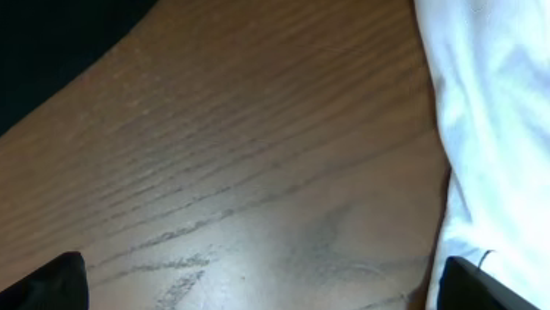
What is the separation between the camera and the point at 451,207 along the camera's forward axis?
223mm

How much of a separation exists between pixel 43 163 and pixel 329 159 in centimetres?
13.2

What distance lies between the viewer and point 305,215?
0.747 feet

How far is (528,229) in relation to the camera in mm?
213

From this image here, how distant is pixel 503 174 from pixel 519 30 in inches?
2.41

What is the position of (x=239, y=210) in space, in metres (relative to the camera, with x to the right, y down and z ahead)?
(-0.017, 0.026, 0.226)

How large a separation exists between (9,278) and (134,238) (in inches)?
2.55

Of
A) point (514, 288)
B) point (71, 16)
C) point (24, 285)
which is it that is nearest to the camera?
point (24, 285)

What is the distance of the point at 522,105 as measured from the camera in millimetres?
201

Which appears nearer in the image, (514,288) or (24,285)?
(24,285)

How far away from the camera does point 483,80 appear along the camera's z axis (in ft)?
0.655

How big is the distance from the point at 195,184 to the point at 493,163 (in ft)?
0.434

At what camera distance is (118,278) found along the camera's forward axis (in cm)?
23.3

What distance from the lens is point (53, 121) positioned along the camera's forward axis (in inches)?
8.37

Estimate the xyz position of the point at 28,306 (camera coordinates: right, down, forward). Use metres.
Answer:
(-0.037, 0.023, 0.073)

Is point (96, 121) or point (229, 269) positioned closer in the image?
point (96, 121)

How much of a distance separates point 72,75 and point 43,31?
23 millimetres

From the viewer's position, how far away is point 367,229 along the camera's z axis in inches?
9.08

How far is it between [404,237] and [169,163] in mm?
116

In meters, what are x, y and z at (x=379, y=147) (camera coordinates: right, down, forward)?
(0.048, -0.004, 0.221)

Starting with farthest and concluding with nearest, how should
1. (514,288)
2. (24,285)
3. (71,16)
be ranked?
1. (514,288)
2. (71,16)
3. (24,285)

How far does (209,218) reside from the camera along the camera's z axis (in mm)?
227
